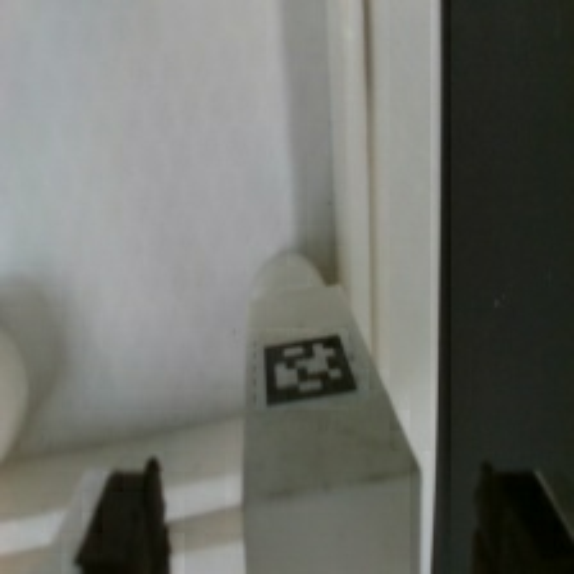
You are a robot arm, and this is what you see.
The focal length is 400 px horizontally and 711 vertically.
What's the camera's distance to the spot at <390, 354>? Roughly is fine. Reply in plain English.
I'd say 14cm.
I need to know if the spot at <521, 137> is closer than 8cm to the camera.
no
From where the camera sits, does the spot at <388, 129> lie nearer than the spot at <549, 331>?
yes
what is distance of the spot at <375, 196> to the camera
Roughly is fine. Reply in plain English.
Its depth is about 13cm.
Would the spot at <172, 34> be more than 6cm from the camera in this shot?
yes
